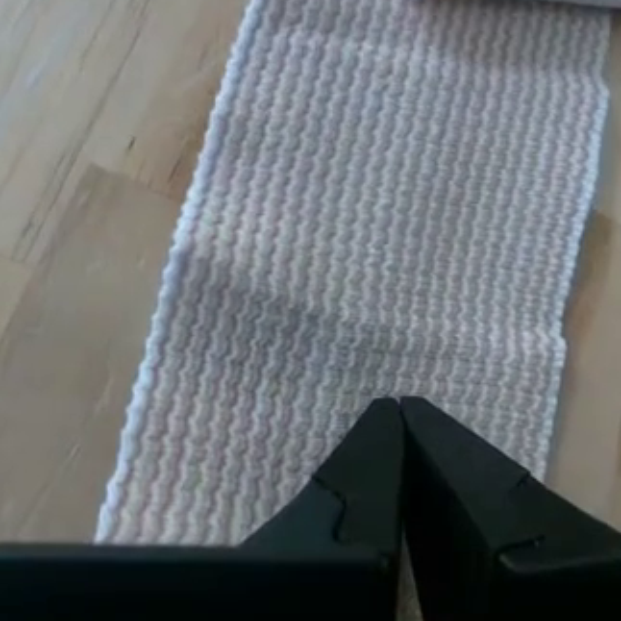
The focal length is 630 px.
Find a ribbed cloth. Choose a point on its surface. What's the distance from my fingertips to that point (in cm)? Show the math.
Where the fingertips would meet: pixel (392, 426), depth ≈ 11.0 cm
Ribbed cloth: pixel (372, 266), depth ≈ 11.4 cm
Ahead = object depth - fingertip depth = 11.4 - 11.0 = 0.4 cm
Right of the fingertips ≈ -0.3 cm
Down from the fingertips ≈ -2.8 cm
Distance = sqrt(ahead^2 + right^2 + down^2) = sqrt(0.4^2 + (-0.3)^2 + (-2.8)^2) = 2.8 cm
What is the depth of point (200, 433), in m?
0.104
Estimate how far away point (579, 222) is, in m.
0.127
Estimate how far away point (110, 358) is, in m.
0.104
